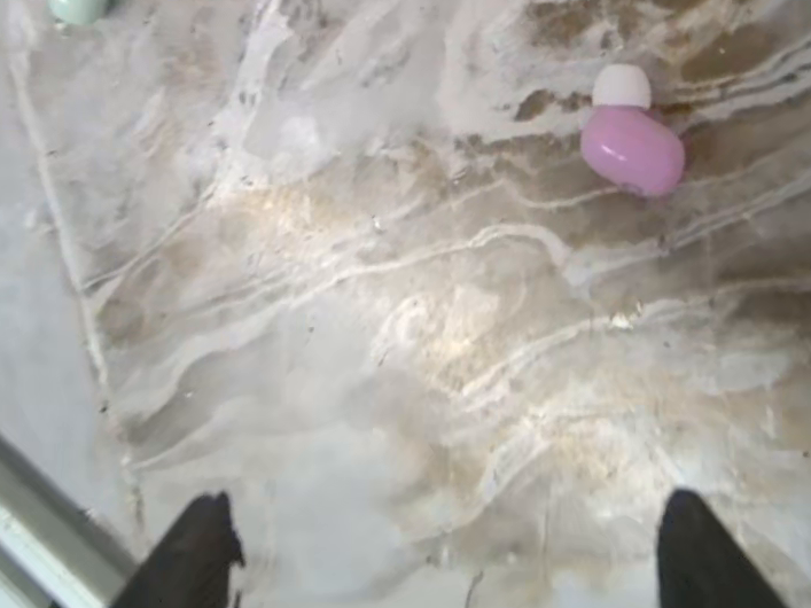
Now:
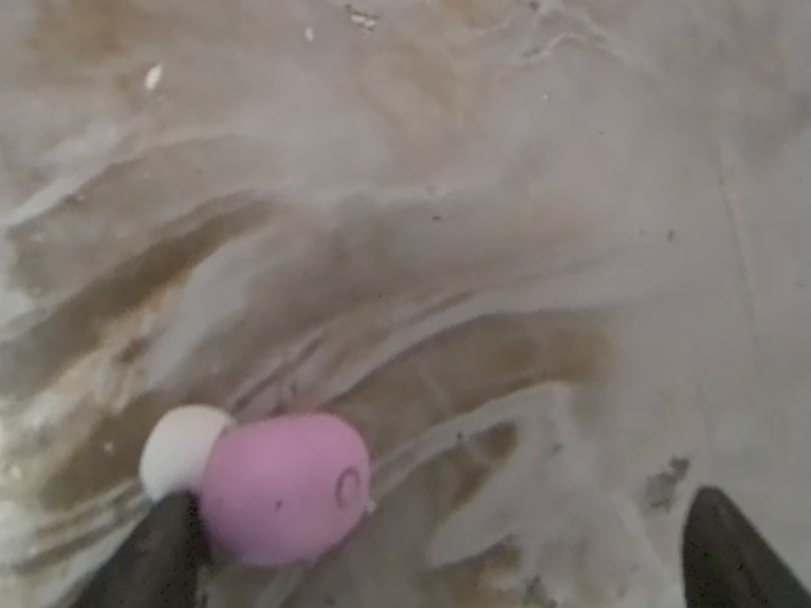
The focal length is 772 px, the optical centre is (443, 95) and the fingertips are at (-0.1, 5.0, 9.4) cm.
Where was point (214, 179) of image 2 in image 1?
out of view
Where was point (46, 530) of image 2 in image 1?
[680, 91]
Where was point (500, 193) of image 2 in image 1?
out of view
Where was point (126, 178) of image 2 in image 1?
out of view
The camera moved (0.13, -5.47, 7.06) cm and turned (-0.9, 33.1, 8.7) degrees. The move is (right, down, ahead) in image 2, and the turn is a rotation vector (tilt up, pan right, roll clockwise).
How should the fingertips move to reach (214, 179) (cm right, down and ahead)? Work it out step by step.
Match in image 1: out of view, so can't triangulate
Estimated depth ~ 10.1 cm
Right of the camera = (x - centre x) * depth / focal length = (214 - 443) * 10.1 / 772 = -3.0 cm
Down from the camera = (y - centre y) * depth / focal length = (179 - 95) * 10.1 / 772 = 1.1 cm
Offset = (right, down, depth) - fingertips = (-3.0, 1.1, 10.1) - (-0.1, 5.0, 9.4) = (-2.9, -3.9, 0.7) cm
Is that point where the fingertips would close? no
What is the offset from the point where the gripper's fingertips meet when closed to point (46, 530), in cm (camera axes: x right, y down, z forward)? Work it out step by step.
Match in image 1: (680, 91)
Lens distortion: small
Without the rotation = (680, 91) rotated by (0.9, -33.1, -8.7) degrees = (219, 78)
Disparity in y = 78 - 530 = -452 px
Pixels from centre = 78 - 95 = -17 px
Depth = (focal length * move down - pixels from centre * move ahead) / disparity = (772 * (-5.47) - (-17) * 7.06) / (-452) = (-4222.84 - (-120.02)) / (-452) = -4102.82 / (-452) = 9.1 cm
Right of the camera ~ -4.7 cm
Down from the camera ~ 4.8 cm
Offset = (right, down, depth) - fingertips = (-4.7, 4.8, 9.1) - (-0.1, 5.0, 9.4) = (-4.6, -0.2, -0.3) cm
Is that point where the fingertips would close? maybe
